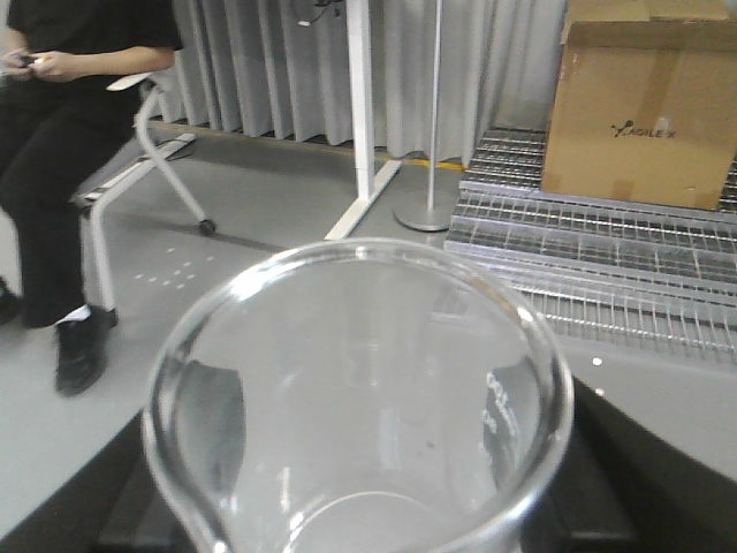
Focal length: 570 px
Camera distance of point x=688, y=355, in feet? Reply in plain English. Approximately 4.9 ft.
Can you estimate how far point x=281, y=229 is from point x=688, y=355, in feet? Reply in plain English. About 4.4 ft, straight-line.
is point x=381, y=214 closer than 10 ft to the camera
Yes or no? yes
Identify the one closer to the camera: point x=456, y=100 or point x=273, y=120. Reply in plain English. Point x=456, y=100 is nearer.
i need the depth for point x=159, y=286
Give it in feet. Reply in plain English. Close to 5.9 ft.
